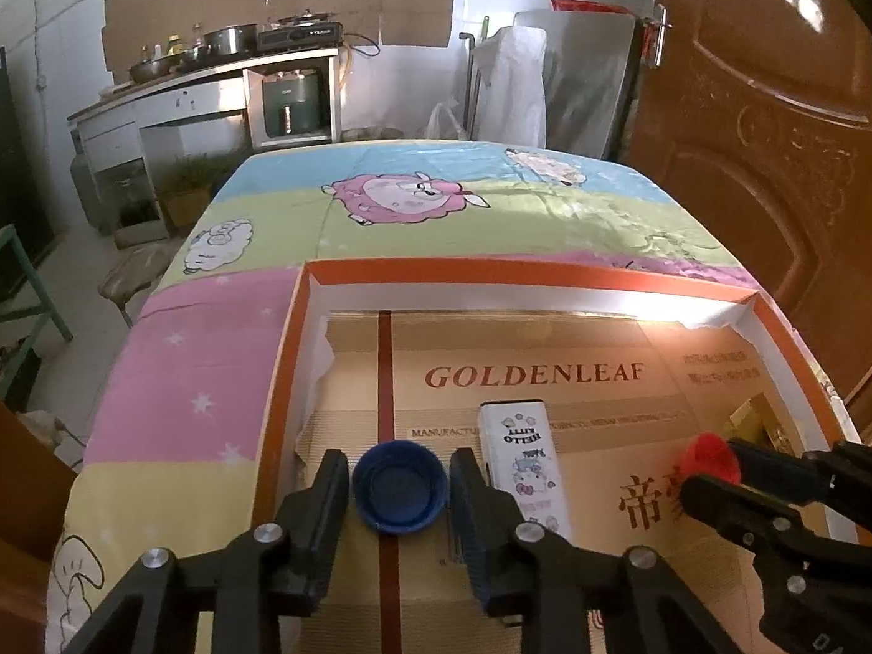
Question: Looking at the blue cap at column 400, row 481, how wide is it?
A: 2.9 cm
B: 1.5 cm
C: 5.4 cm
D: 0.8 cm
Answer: A: 2.9 cm

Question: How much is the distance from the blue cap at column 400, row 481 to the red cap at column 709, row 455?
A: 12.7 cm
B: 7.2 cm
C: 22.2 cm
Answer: A: 12.7 cm

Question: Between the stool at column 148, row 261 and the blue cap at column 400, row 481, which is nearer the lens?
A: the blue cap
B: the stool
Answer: A: the blue cap

